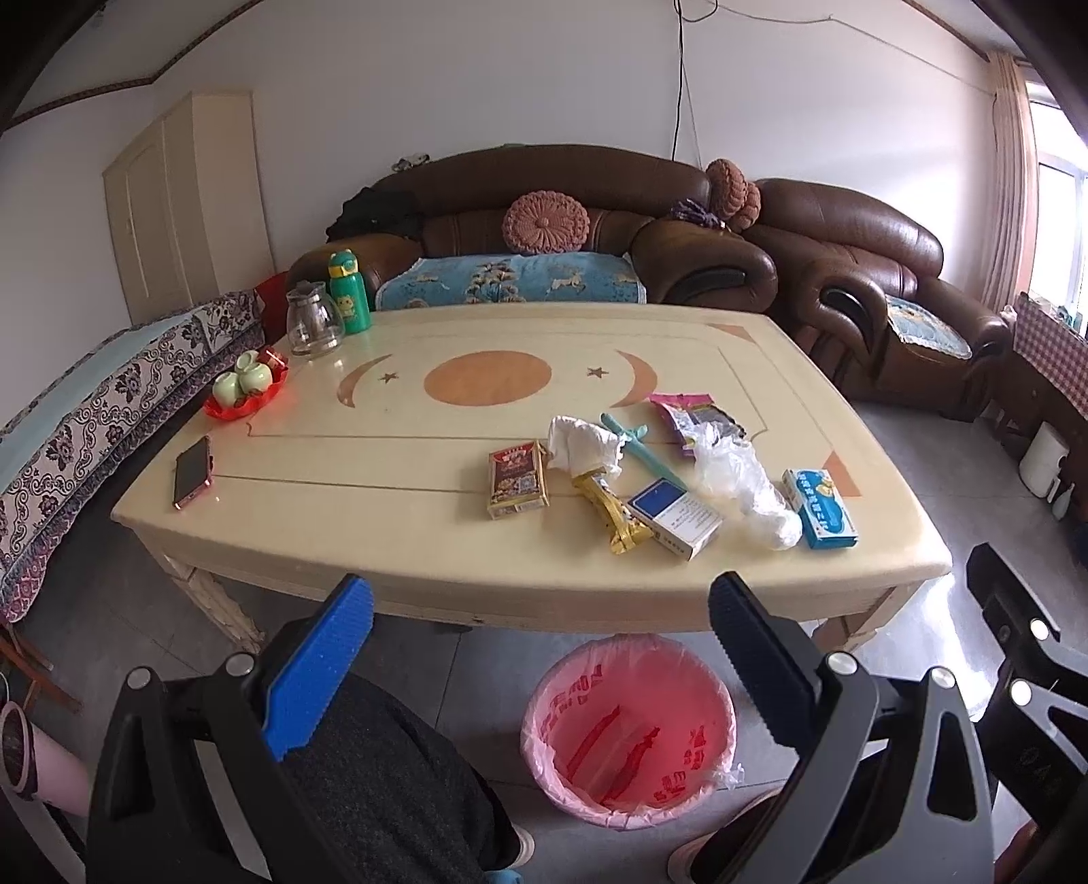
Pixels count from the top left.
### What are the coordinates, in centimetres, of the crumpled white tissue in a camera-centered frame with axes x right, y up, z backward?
4.8, 1.6, -45.1

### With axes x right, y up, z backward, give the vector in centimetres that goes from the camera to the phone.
-53.7, -2.0, -48.2

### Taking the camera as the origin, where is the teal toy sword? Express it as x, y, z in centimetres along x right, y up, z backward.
12.4, 1.1, -48.7

